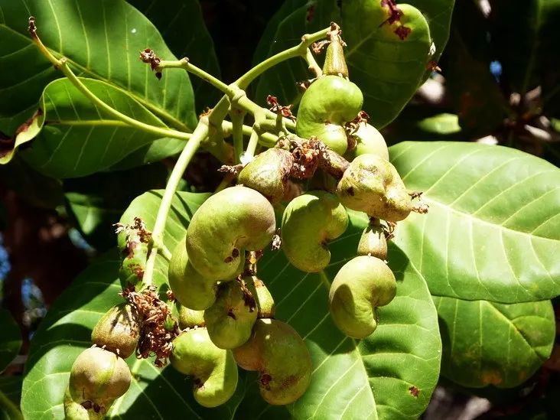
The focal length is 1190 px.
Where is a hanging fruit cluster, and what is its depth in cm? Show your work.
Position in the image: (236, 251)
Edges: (102, 416), (380, 135)
Size in the image = sqrt((380 - 102)**2 + (416 - 135)**2) = 395 px
Physical size ~ 14.3 cm
Depth = focal length * physical size / size in the image = 1190 * 14.3 / 395 = 43.1 cm
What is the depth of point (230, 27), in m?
0.756
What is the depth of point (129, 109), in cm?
53.8
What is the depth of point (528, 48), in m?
0.713
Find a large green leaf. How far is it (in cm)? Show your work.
Position in the image: (76, 339)
Edges: (43, 320), (229, 417)
Size in the image = sqrt((229 - 43)**2 + (417 - 320)**2) = 210 px
Physical size ~ 8.9 cm
Depth = focal length * physical size / size in the image = 1190 * 8.9 / 210 = 50.4 cm
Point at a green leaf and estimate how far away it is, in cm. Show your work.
Position in the image: (352, 359)
Edges: (281, 252), (418, 416)
Size in the image = sqrt((418 - 281)**2 + (416 - 252)**2) = 214 px
Physical size ~ 9.0 cm
Depth = focal length * physical size / size in the image = 1190 * 9.0 / 214 = 50.0 cm
